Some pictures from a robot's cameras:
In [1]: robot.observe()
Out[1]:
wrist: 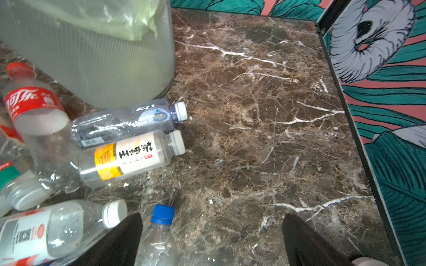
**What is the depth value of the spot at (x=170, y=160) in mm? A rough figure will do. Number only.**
252

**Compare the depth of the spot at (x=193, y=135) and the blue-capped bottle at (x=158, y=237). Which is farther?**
spot at (x=193, y=135)

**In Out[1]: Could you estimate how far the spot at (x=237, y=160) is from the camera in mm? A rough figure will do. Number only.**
289

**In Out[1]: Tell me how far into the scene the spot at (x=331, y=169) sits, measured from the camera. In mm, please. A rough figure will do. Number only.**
300

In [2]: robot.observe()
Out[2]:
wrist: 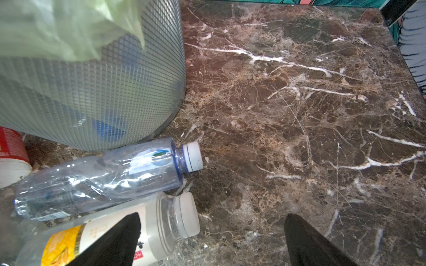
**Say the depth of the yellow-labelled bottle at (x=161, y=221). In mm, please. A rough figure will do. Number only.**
134

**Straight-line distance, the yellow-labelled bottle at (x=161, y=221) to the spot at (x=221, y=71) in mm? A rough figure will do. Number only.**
225

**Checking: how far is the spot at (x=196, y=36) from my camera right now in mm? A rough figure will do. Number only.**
284

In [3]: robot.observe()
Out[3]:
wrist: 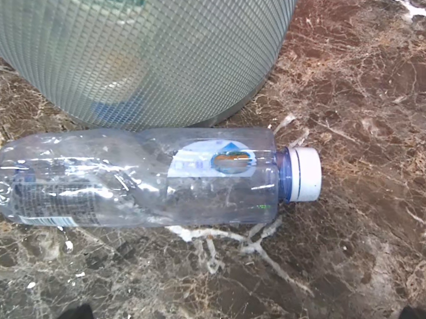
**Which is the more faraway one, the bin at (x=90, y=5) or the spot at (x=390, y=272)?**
spot at (x=390, y=272)

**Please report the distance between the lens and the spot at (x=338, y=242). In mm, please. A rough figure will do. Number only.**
207

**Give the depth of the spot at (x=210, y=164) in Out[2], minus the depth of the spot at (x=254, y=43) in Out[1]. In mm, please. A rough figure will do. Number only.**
-195

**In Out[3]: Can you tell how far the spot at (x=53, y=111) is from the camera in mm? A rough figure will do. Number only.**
248

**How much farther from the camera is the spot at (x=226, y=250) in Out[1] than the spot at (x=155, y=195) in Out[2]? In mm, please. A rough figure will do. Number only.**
86

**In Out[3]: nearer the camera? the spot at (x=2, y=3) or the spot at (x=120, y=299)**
spot at (x=2, y=3)

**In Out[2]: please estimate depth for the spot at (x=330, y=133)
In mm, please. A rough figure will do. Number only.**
227

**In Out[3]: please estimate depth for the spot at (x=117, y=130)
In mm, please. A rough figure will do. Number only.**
192

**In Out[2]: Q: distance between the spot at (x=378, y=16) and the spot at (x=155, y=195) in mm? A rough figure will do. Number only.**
530

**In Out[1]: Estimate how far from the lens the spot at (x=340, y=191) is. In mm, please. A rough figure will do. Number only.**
286

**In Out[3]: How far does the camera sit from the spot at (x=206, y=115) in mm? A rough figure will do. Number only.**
226

